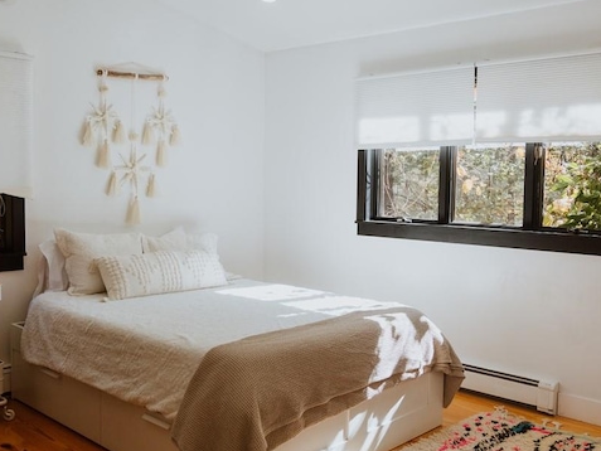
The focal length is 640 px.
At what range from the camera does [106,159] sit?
13.4 feet

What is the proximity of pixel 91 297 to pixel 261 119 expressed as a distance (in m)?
2.22

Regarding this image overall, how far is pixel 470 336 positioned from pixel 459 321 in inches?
4.5

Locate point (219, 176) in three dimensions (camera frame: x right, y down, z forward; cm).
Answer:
(-61, -37, 487)

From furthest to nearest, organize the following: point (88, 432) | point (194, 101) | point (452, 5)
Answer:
point (194, 101)
point (452, 5)
point (88, 432)

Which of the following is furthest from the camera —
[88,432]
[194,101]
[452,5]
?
[194,101]

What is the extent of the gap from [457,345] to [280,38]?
2.52 meters

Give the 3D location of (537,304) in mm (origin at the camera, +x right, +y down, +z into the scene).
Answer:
(1369, 456, 3819)

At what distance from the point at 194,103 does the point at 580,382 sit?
121 inches

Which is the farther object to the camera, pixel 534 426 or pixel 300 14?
pixel 300 14

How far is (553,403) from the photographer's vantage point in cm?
370

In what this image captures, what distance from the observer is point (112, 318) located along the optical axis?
10.2 feet

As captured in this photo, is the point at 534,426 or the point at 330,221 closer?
the point at 534,426

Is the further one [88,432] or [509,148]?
[509,148]

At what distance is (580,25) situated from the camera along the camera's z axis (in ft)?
11.8

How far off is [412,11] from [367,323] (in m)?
2.06

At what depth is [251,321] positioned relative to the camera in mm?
3047

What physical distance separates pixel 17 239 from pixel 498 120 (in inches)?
115

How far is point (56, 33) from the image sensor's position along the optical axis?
3828 millimetres

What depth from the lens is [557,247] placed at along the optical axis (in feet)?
12.2

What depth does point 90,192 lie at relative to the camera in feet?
13.3

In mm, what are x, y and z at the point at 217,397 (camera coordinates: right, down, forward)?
(-310, 640, 2389)

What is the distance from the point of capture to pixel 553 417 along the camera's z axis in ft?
12.1
